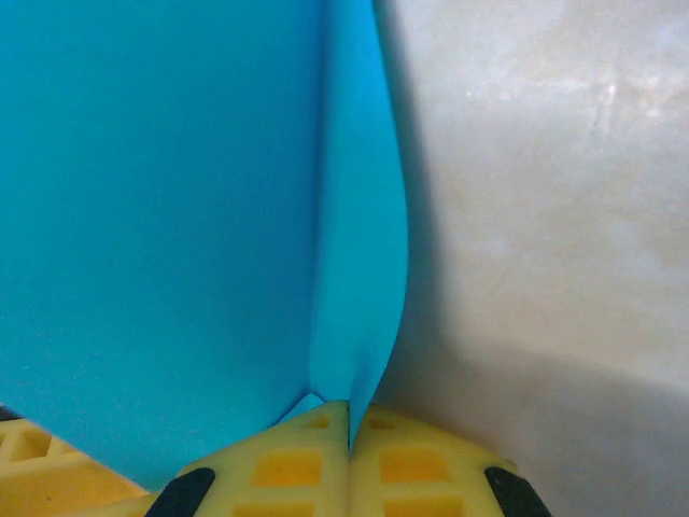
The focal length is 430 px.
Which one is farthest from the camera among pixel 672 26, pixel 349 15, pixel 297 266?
pixel 297 266

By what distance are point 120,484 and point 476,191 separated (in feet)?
0.360

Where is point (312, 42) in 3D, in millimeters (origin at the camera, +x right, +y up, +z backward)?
(-5, 36, -69)

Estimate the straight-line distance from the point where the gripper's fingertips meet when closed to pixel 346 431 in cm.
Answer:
1.8

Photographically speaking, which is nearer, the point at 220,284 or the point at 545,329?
the point at 545,329

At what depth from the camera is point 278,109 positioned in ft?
0.238

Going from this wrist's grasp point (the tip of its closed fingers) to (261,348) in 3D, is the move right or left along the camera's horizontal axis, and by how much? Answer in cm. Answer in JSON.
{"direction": "left", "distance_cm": 1.9}

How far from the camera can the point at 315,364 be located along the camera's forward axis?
3.94 inches

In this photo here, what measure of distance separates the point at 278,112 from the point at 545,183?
0.146ft

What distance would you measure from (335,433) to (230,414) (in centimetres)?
3.5

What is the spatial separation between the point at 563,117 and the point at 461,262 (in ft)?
0.084

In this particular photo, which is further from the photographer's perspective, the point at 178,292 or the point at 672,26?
the point at 178,292

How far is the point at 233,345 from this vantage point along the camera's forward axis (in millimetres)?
91

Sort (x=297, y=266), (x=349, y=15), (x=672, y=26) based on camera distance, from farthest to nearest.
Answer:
1. (x=297, y=266)
2. (x=349, y=15)
3. (x=672, y=26)

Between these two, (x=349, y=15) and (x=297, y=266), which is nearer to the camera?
(x=349, y=15)

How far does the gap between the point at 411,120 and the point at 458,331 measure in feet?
0.117

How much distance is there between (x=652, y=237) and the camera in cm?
4.7

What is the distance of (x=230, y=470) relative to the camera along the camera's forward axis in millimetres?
64

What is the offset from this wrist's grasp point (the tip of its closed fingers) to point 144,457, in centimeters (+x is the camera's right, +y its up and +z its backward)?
(-4.6, -0.9, -0.2)

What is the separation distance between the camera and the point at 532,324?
0.061m

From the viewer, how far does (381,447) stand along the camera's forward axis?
7.1 centimetres

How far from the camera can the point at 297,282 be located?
0.090 metres

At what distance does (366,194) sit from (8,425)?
0.112 meters

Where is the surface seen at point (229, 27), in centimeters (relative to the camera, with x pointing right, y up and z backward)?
(-1.8, 3.6, -6.5)

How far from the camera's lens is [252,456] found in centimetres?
6.8

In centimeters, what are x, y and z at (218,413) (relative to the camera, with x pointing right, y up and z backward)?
(-2.9, -3.5, -9.7)
